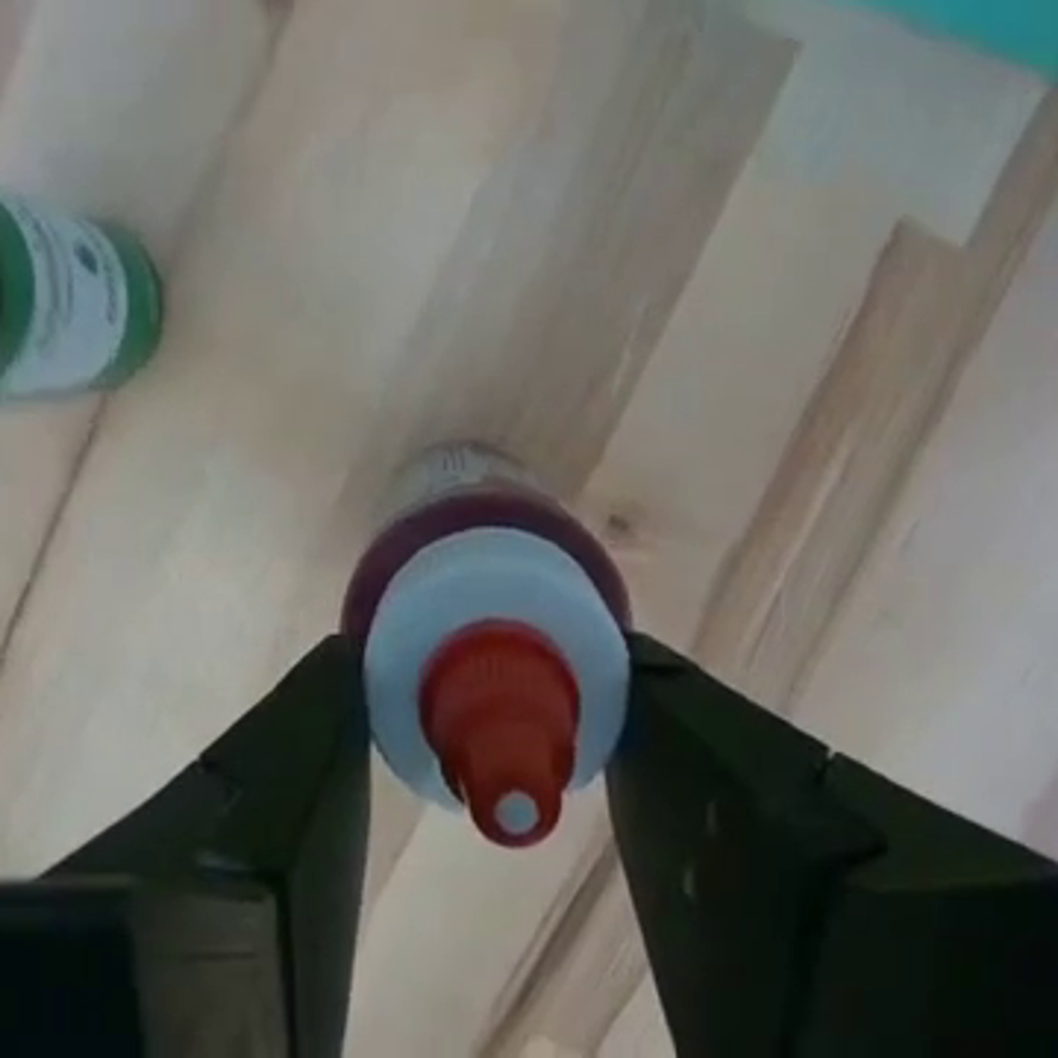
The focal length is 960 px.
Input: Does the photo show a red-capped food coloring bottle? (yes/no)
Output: yes
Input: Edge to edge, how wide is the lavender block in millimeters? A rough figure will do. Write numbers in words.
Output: lavender block not visible
